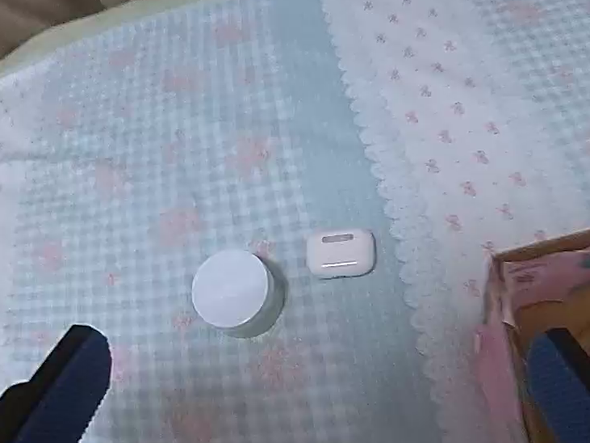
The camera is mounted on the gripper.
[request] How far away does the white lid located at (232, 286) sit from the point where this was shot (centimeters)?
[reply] 38.7 centimeters
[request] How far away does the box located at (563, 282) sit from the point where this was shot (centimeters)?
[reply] 32.1 centimeters
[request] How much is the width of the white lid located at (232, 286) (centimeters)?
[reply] 6.7 centimeters
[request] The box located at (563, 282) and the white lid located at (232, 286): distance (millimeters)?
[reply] 254 millimeters
